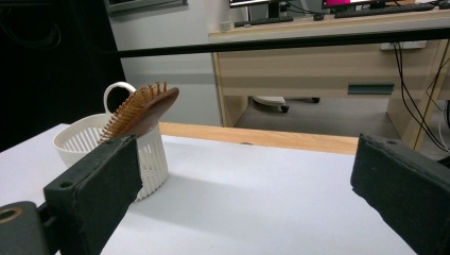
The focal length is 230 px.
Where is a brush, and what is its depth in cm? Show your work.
Position in the image: (139, 112)
Opposite edges: (124, 101), (151, 127)
Size in pixels = sqrt((151 - 124)**2 + (127 - 101)**2) = 37 px
Physical size ~ 4.5 cm
Distance from the camera = focal length * physical size / size in pixels = 230 * 4.5 / 37 = 28.0 cm
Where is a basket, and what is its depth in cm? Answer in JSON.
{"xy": [75, 140], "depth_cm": 38.0}
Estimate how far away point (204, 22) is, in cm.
138.6
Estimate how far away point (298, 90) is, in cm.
141.6
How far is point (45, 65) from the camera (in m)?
1.337
